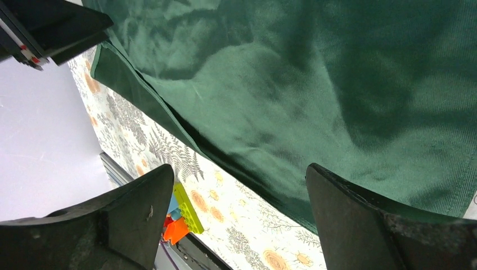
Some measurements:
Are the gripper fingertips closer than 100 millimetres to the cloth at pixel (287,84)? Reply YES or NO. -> YES
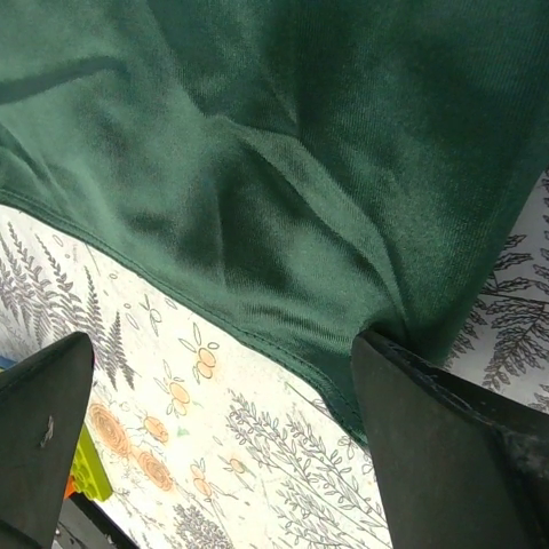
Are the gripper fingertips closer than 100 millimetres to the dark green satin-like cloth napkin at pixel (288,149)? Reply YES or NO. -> YES
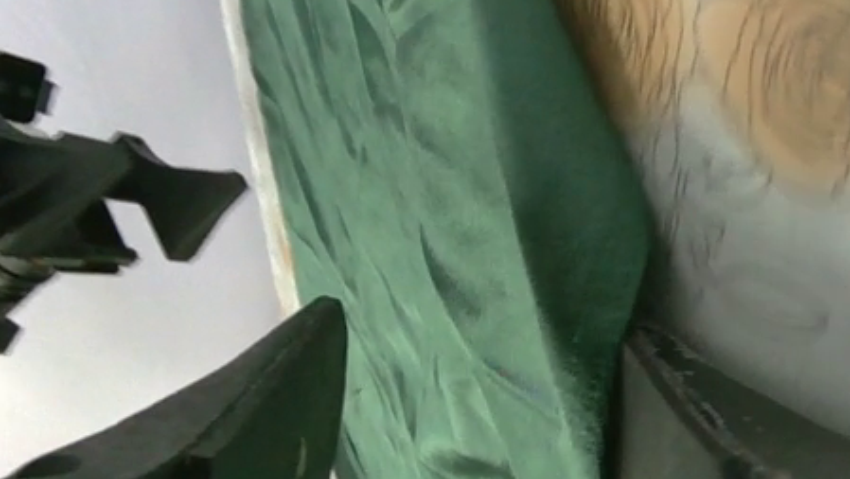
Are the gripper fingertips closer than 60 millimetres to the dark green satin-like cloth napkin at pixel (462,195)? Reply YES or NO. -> YES
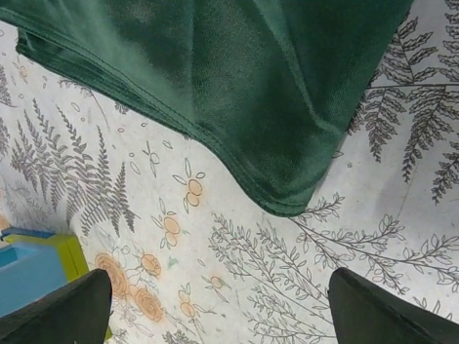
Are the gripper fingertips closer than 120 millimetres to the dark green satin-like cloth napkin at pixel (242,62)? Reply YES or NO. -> YES
